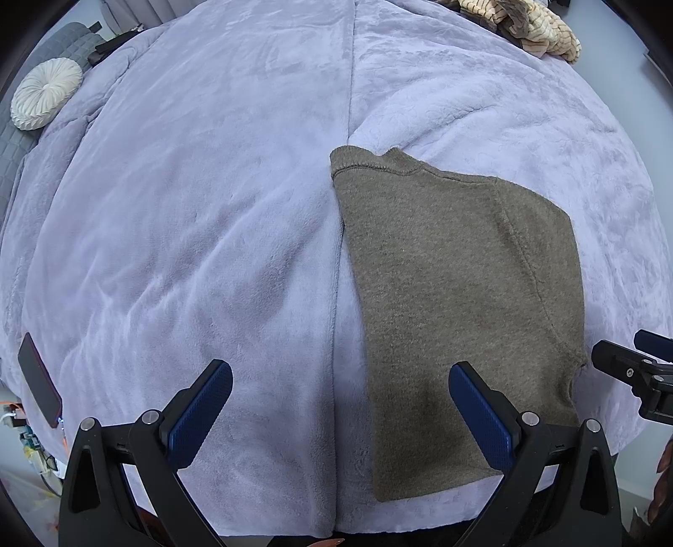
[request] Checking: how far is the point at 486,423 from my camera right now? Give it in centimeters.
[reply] Depth: 7.3 cm.
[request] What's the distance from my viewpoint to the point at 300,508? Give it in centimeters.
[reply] About 15.4 cm from the camera.
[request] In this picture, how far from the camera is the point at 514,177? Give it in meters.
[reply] That's 0.240 m.
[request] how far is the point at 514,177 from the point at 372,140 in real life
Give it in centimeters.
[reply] 17.5 cm or so.
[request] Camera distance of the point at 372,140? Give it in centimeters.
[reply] The point at 372,140 sits about 24.5 cm away.
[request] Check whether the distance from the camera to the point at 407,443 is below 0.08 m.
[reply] no
